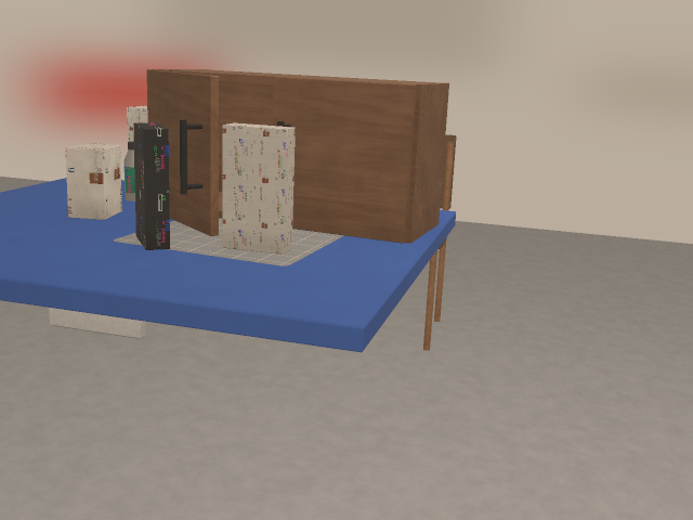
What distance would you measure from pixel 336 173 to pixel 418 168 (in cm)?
13.0

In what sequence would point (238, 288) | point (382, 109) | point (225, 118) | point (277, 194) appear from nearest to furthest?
1. point (238, 288)
2. point (277, 194)
3. point (382, 109)
4. point (225, 118)

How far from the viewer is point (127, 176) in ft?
4.761

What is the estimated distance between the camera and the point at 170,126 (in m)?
1.270

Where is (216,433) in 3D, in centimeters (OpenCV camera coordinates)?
(-40.9, 54.5, 243.9)

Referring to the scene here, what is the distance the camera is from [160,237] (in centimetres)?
111.3

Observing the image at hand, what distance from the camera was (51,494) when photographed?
2071 mm

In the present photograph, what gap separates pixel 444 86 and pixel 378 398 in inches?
65.15

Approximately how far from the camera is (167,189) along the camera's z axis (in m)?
1.100

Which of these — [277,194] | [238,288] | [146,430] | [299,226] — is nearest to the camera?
[238,288]

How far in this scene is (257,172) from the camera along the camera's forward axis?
110.1 centimetres

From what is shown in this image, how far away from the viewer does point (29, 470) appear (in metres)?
2.181

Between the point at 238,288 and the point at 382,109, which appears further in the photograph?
the point at 382,109

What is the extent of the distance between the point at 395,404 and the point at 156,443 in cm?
82.4

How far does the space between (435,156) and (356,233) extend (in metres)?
0.194

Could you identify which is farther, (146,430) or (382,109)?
(146,430)

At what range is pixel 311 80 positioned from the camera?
121.1 centimetres

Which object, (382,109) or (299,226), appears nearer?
(382,109)

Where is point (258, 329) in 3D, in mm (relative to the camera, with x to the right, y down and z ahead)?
(-99, 78, 871)

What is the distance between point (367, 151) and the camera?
1.203 m

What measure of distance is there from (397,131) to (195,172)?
322 mm

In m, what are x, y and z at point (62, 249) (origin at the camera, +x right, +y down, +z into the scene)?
(-0.400, -0.014, 1.094)

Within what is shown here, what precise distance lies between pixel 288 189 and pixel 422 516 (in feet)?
4.100
